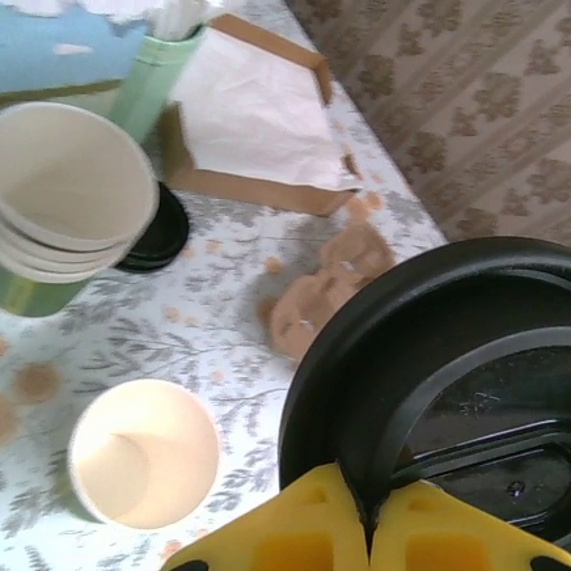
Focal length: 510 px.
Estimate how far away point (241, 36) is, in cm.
58.9
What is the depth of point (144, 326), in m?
0.433
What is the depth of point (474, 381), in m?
0.085
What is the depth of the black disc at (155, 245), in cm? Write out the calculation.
Real size ≈ 7.6 cm
Endpoints: (141, 273), (179, 200)
Size in pixels = sqrt((179 - 141)^2 + (273 - 200)^2) = 82 px
Distance from the camera = focal length * real size / size in pixels = 510 * 7.6 / 82 = 47.3 cm
